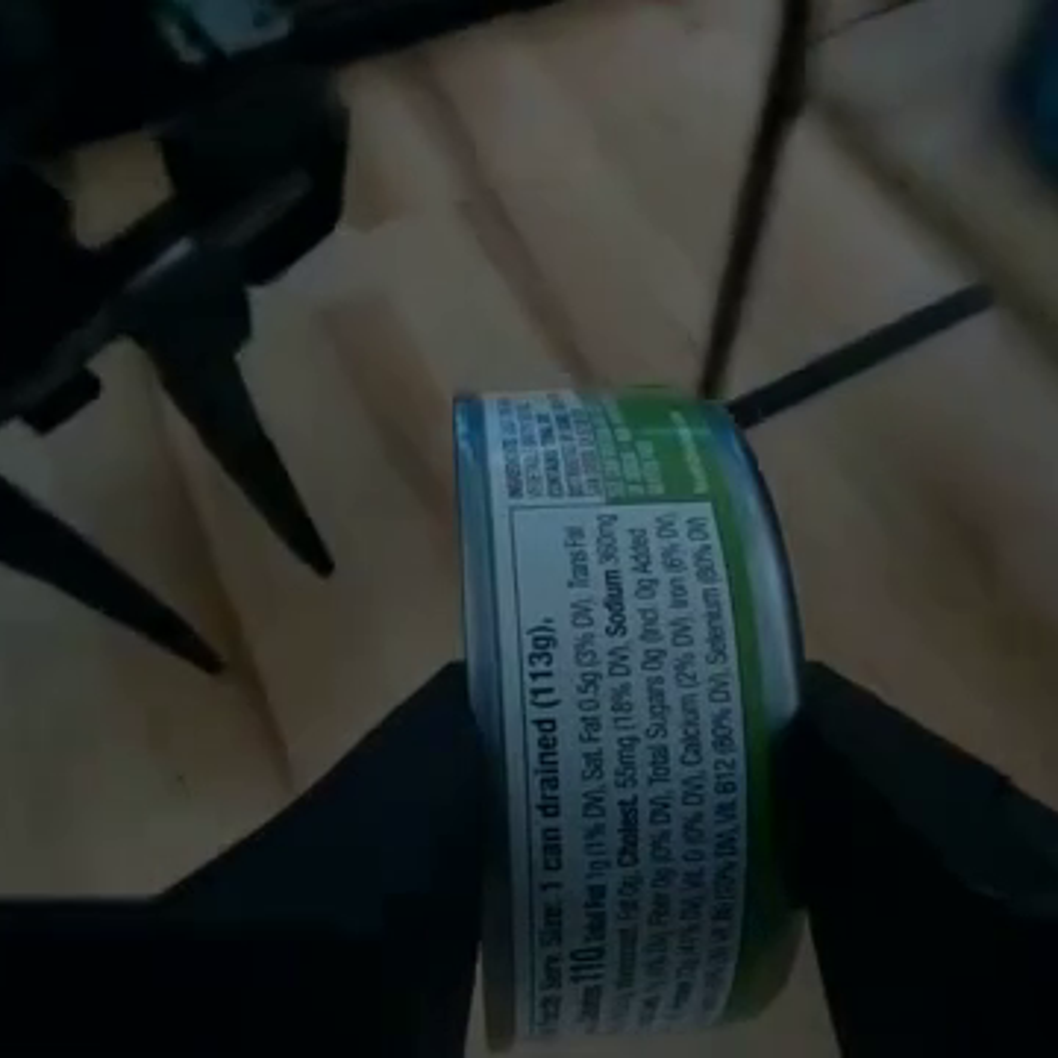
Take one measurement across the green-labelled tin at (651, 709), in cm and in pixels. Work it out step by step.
Physical size ≈ 3.0 cm
Endpoints: (478, 719), (797, 701)
Apparent size = √((797 − 478)² + (719 − 701)²) = 320 px
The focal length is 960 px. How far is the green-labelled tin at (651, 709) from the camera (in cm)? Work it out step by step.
Depth = focal length × physical size ÷ apparent size = 960 × 3.0 ÷ 320 = 9.0 cm
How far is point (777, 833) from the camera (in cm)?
9.0
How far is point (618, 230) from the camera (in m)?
0.381
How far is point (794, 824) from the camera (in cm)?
8.8
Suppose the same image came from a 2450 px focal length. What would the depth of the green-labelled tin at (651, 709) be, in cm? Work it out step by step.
Depth = focal length × physical size ÷ apparent size = 2450 × 3.0 ÷ 320 = 23.0 cm
